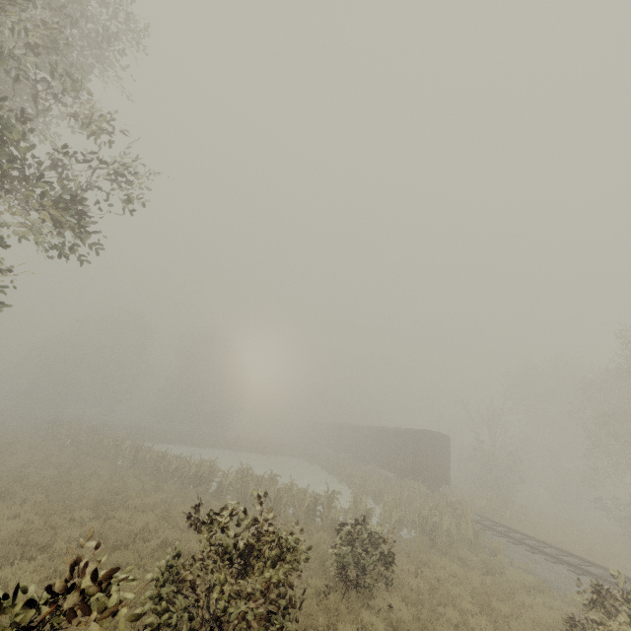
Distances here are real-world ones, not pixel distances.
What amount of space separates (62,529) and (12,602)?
34.8 feet

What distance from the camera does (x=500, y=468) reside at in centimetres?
2847

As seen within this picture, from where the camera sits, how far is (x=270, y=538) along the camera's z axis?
5.65 meters

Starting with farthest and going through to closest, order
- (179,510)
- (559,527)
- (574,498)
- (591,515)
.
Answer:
(574,498) → (591,515) → (559,527) → (179,510)

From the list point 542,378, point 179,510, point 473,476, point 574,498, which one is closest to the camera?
point 179,510

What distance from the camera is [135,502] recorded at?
1341 cm

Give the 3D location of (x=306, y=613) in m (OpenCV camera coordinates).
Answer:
(-0.23, 7.32, 7.74)

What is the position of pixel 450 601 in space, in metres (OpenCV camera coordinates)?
(3.93, 8.36, 9.21)

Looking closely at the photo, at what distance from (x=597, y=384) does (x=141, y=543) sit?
32.3 m

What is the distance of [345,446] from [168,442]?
21.9 meters

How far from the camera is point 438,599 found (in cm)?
957

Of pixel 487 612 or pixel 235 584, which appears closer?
pixel 235 584

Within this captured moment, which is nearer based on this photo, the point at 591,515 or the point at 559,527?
the point at 559,527

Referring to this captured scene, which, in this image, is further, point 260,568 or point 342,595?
point 342,595

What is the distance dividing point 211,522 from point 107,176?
23.0ft
